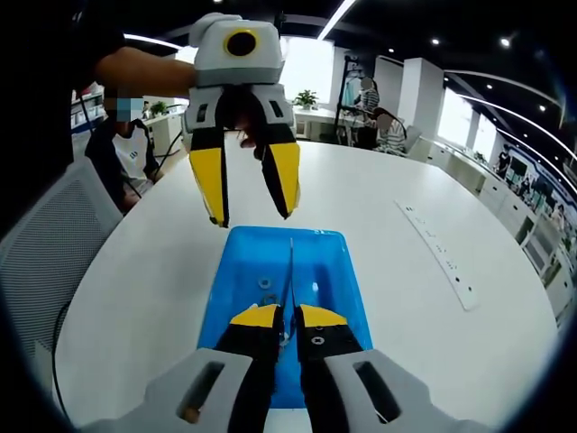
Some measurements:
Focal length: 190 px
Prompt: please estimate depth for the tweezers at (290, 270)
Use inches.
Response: The camera is 8.7in from the tweezers at (290, 270).

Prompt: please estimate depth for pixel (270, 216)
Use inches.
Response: The camera is 12.2in from pixel (270, 216).

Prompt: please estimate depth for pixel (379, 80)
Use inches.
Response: The camera is 120.7in from pixel (379, 80).

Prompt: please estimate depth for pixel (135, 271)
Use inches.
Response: The camera is 7.4in from pixel (135, 271).

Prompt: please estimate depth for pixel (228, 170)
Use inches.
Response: The camera is 17.6in from pixel (228, 170).

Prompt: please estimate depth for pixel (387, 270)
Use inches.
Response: The camera is 9.1in from pixel (387, 270).

